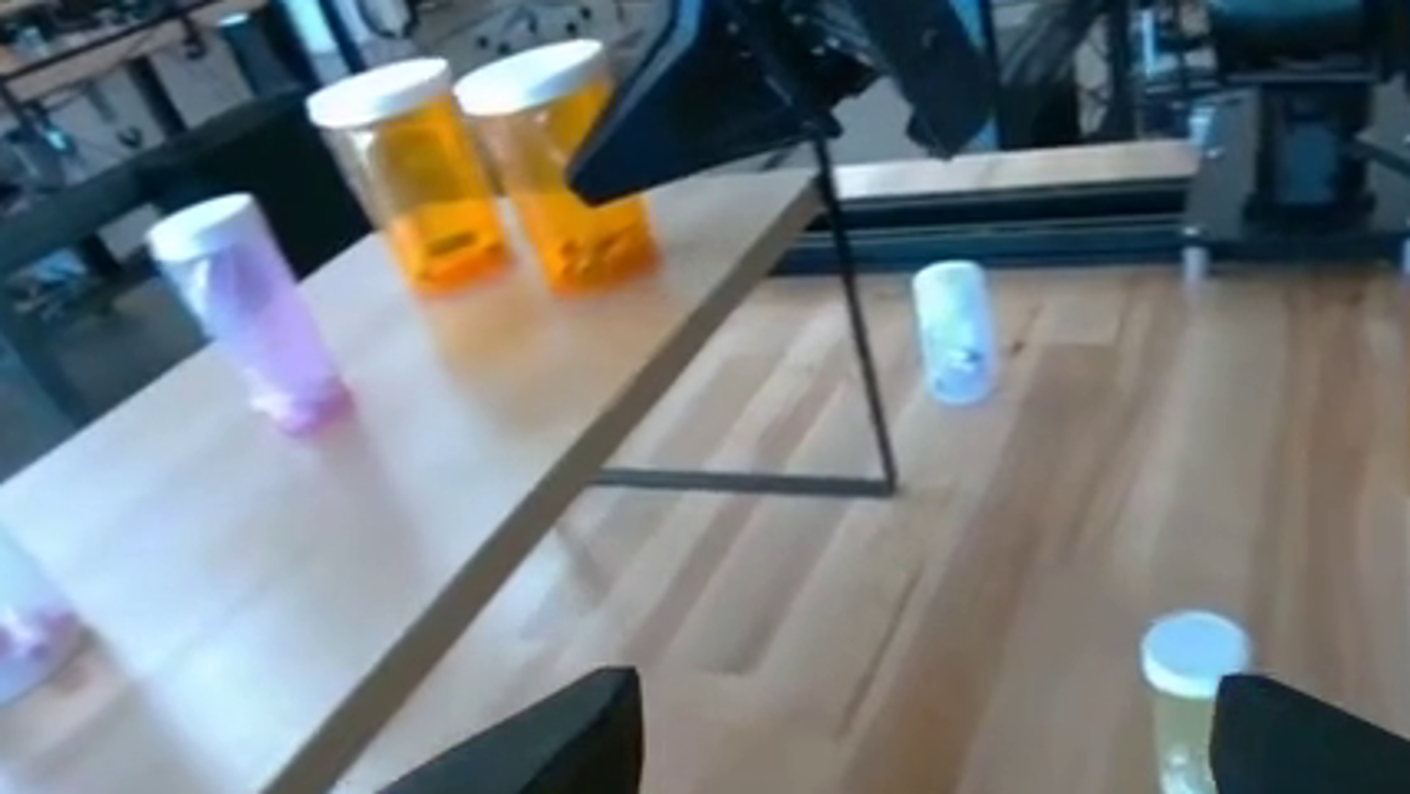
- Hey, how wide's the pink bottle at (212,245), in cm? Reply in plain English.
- Edge to edge, the pink bottle at (212,245) spans 2.6 cm.
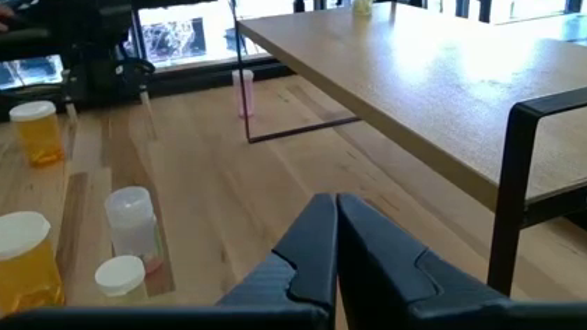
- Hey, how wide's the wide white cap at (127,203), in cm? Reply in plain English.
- Edge to edge, the wide white cap at (127,203) spans 3.2 cm.
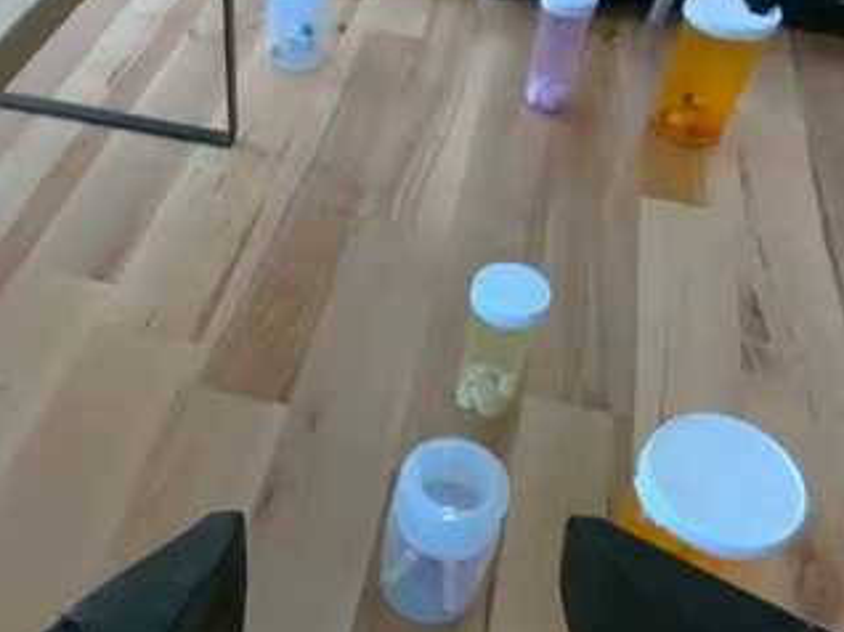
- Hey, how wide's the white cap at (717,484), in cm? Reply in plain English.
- Edge to edge, the white cap at (717,484) spans 4.5 cm.
